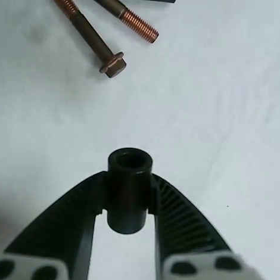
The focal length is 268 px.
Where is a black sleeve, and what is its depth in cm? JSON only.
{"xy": [130, 185], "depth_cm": 12.0}
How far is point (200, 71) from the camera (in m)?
0.199
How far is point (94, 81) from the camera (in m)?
0.194
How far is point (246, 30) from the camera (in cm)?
19.6
